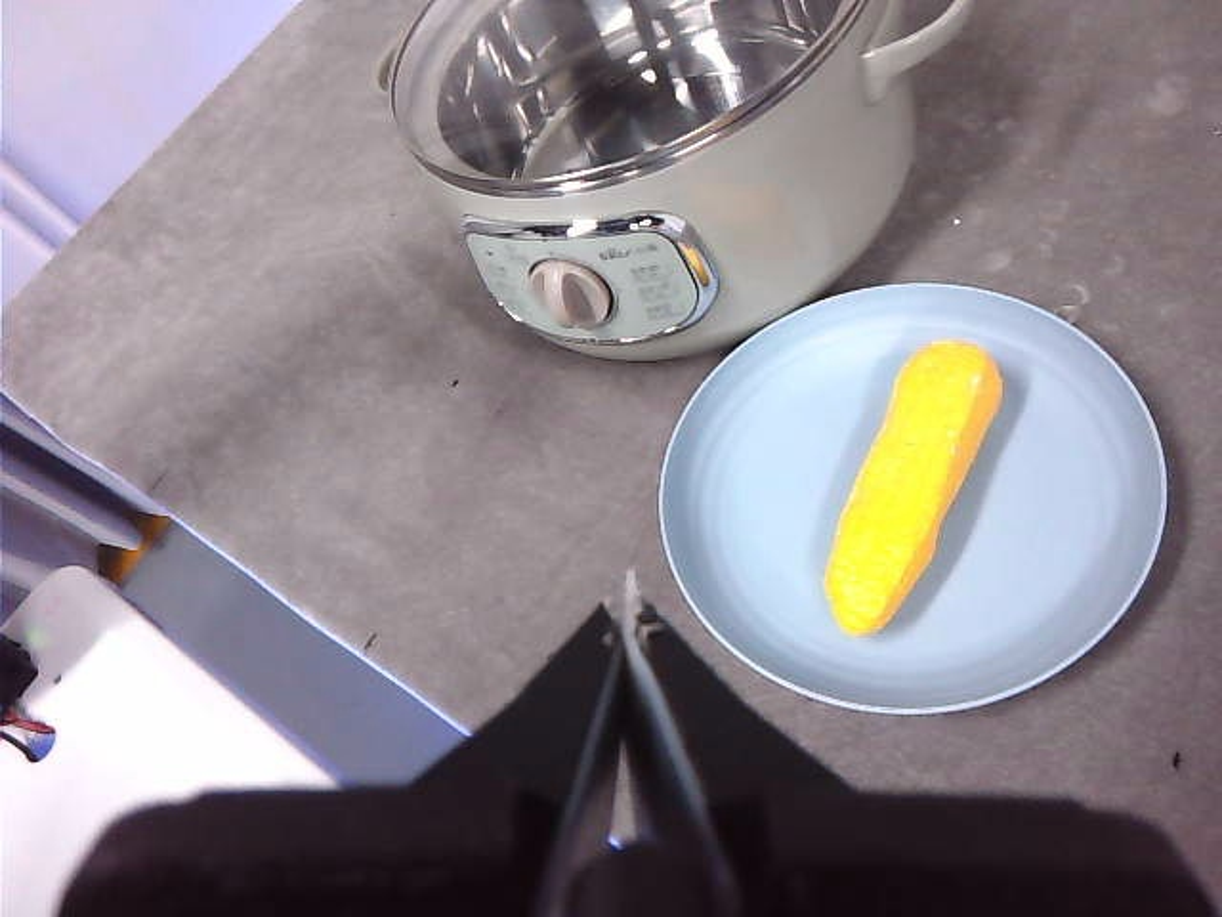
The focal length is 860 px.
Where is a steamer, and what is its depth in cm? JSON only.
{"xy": [802, 182], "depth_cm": 36.7}
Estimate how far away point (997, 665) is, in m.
0.326
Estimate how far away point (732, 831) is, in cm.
6.8
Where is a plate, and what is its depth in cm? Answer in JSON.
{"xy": [745, 497], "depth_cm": 40.1}
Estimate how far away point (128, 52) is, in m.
1.289
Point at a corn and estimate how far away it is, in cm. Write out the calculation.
Position in the image: (913, 488)
Endpoints: (842, 627), (970, 343)
Span in pixels = √((970 - 842)² + (627 - 343)²) = 312 px
Physical span ≈ 13.0 cm
Depth = focal length × physical span / span in pixels = 860 × 13.0 / 312 = 35.8 cm
